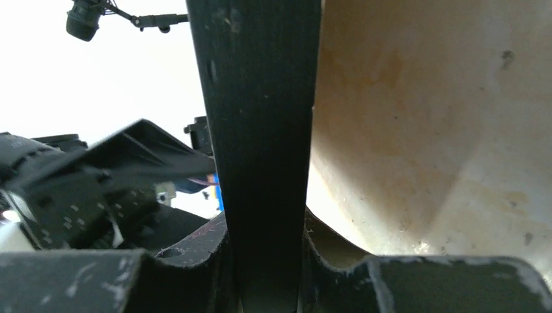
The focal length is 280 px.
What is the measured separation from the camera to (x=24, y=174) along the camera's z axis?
21.5cm

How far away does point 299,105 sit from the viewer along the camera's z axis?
6.2 cm

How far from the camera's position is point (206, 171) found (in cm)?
21.4

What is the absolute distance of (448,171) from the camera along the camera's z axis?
11.6 cm

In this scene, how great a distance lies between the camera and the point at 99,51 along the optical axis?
0.82 m

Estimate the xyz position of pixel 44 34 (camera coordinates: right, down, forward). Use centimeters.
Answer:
(-65.2, -34.7, 78.3)

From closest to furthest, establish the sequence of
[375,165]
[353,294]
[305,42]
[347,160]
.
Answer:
1. [353,294]
2. [305,42]
3. [375,165]
4. [347,160]

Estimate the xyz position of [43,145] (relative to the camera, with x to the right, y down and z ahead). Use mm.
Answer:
(-204, -11, 243)

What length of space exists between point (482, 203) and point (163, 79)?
0.92 metres

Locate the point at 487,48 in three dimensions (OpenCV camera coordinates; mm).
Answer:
(69, -36, 91)

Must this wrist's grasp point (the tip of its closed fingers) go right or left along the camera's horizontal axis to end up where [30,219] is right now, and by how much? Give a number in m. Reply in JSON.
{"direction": "left", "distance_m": 0.151}

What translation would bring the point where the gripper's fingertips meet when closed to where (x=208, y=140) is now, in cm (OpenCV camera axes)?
(-14.2, -5.9, 45.9)

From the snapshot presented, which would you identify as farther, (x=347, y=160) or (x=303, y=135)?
(x=347, y=160)

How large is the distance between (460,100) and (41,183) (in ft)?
0.75

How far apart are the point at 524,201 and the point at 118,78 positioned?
3.232 feet

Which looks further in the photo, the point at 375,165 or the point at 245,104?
the point at 375,165

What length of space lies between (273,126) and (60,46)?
101.2 centimetres

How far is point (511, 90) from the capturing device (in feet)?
0.28

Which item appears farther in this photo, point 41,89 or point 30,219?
point 41,89

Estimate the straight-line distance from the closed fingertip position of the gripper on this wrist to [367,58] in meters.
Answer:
0.10

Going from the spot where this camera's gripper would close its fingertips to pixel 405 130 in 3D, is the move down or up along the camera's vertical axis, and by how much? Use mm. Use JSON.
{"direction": "up", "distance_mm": 34}

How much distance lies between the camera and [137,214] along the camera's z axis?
0.26 m

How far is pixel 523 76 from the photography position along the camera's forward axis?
0.270 ft

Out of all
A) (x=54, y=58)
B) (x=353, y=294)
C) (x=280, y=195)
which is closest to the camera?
(x=353, y=294)

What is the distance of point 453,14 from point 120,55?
937 mm

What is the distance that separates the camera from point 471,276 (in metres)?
0.03

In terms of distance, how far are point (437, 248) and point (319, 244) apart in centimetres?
8.2
